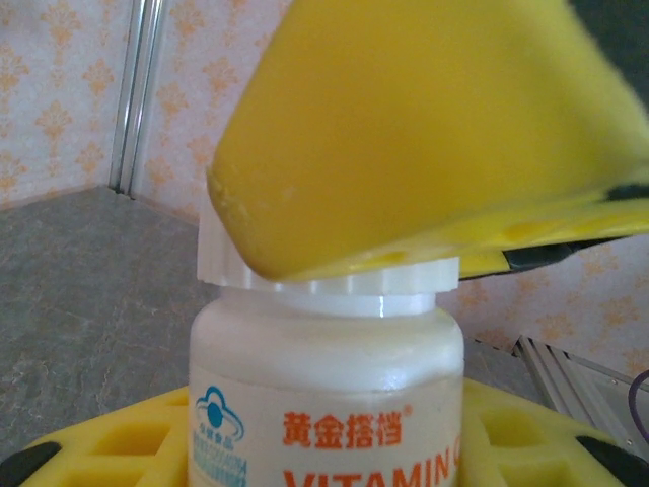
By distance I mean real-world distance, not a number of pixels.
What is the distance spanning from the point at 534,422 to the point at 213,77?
2.163ft

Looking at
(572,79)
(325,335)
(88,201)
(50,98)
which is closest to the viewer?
(572,79)

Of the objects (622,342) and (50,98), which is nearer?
(50,98)

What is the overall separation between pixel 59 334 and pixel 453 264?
14.79 inches

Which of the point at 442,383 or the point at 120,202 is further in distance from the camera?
the point at 120,202

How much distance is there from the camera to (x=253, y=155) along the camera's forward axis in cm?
4.3

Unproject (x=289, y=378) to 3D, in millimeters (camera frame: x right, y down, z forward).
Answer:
(-4, 18, 52)

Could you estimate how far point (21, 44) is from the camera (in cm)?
45.3

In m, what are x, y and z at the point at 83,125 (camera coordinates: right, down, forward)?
(-0.349, -0.176, 0.586)

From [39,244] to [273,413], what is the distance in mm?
500

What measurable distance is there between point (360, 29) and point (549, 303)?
702mm

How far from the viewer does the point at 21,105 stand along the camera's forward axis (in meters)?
0.480

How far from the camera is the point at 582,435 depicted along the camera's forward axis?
63 millimetres

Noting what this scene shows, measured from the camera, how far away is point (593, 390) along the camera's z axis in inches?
22.08

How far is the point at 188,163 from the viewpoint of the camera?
26.74 inches

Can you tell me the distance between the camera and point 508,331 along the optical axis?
2.150 feet

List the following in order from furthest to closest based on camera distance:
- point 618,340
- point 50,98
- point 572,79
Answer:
point 618,340, point 50,98, point 572,79

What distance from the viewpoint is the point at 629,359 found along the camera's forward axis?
63.1 centimetres

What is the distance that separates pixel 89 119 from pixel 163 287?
32.3 centimetres

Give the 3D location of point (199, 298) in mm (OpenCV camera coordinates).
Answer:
(-137, 62, 453)

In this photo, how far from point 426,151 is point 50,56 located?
615 millimetres

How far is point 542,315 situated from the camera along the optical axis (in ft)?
2.085
